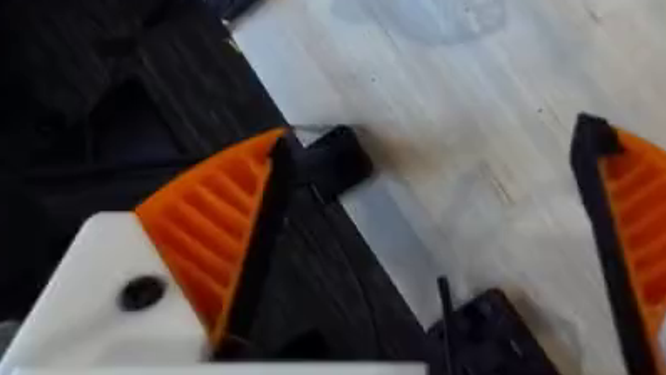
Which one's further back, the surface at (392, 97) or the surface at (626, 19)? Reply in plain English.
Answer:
the surface at (392, 97)
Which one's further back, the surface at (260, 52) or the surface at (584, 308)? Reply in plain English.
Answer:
the surface at (260, 52)
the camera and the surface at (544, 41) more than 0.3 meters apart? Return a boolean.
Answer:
true
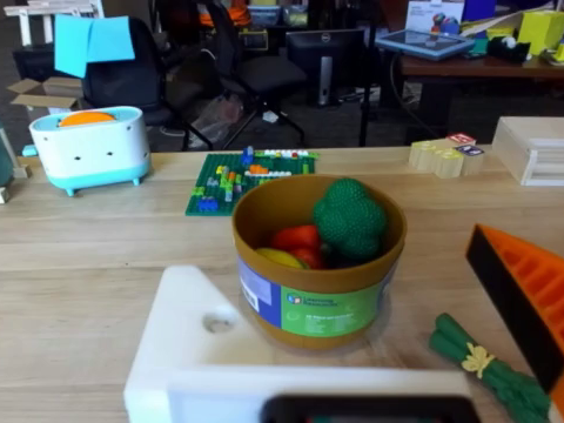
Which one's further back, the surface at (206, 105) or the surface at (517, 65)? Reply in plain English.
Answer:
the surface at (206, 105)
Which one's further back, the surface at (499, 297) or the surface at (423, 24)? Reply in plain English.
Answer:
the surface at (423, 24)
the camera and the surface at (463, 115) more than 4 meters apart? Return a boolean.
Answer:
false
